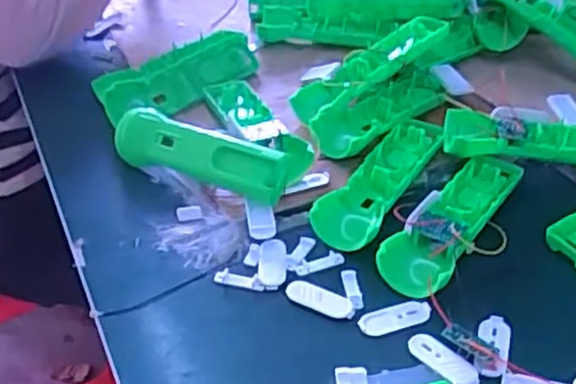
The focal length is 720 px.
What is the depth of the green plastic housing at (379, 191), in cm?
57.8
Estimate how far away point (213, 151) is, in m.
0.574
